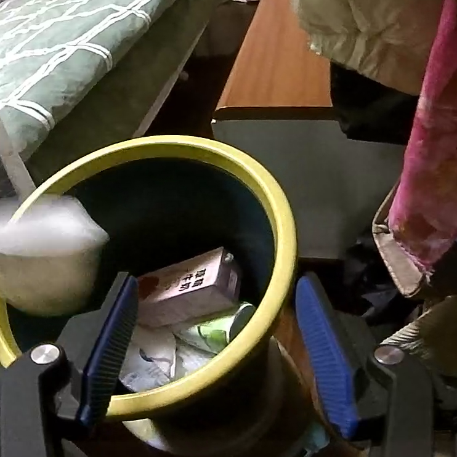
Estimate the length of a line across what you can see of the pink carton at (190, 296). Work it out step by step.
Actual span ~ 6.3 cm
Edge pixels: (178, 263), (199, 321)
Apparent span = sqrt((199 - 178)**2 + (321 - 263)**2) = 62 px
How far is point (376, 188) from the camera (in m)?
0.597
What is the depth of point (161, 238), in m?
0.381
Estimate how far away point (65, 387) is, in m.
0.067
